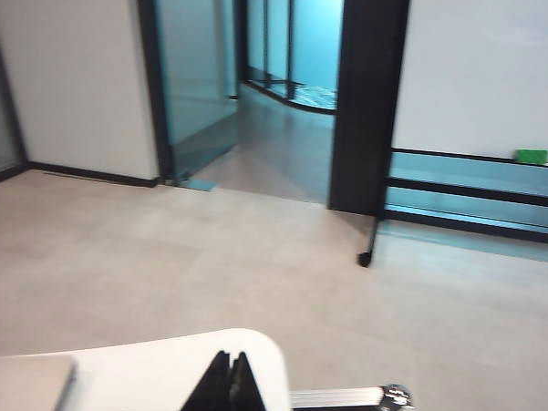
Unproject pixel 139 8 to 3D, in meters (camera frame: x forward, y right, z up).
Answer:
(2.150, -0.690, 1.014)

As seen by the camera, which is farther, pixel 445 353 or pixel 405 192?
pixel 405 192

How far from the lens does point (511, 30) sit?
1.487 metres

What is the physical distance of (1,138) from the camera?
260.7 centimetres

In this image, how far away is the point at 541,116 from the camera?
1.573 m

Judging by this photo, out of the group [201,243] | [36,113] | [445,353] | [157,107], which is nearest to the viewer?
[445,353]

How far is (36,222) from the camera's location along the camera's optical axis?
2118 mm

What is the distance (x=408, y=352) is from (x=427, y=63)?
1.077 meters

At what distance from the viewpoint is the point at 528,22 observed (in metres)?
1.459

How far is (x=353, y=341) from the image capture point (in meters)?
1.402

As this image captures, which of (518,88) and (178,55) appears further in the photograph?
(178,55)

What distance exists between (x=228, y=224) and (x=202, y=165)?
0.909 metres

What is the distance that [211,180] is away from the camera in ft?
8.841

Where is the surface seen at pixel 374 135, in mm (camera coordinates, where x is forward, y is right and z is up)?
(2066, 498, 349)

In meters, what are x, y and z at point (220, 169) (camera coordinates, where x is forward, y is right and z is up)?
(2.894, -0.376, 0.255)

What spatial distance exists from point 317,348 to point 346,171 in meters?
1.093

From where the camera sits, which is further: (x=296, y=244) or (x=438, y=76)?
(x=296, y=244)

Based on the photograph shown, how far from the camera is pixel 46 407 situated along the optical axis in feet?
1.115

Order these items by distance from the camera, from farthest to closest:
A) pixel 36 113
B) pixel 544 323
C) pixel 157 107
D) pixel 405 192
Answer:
pixel 36 113 > pixel 157 107 > pixel 405 192 > pixel 544 323

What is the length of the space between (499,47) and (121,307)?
167.8 centimetres

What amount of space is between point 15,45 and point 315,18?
85.25 inches

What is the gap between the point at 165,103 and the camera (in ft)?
7.737

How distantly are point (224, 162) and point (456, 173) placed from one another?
1.644 m
